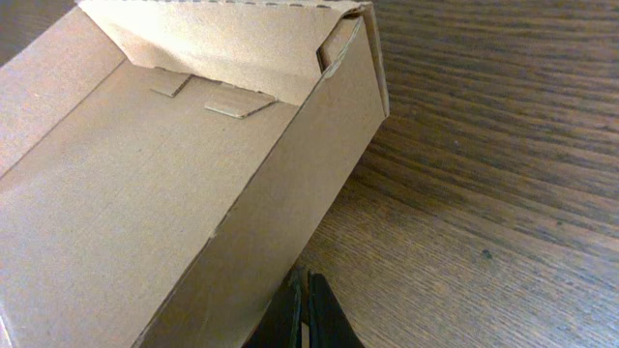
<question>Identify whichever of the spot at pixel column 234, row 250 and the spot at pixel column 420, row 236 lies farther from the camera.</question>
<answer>the spot at pixel column 420, row 236</answer>
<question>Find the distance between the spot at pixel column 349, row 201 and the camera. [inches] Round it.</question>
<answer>5 inches</answer>
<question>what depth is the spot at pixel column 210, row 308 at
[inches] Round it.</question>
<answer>3 inches</answer>
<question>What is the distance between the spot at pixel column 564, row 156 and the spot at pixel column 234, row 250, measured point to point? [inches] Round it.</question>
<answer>4 inches</answer>
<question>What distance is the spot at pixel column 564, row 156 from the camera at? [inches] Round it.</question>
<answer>4 inches</answer>
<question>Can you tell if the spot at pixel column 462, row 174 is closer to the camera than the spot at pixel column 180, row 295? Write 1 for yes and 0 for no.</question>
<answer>0</answer>
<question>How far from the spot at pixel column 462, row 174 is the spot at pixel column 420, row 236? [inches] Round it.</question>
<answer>1 inch</answer>
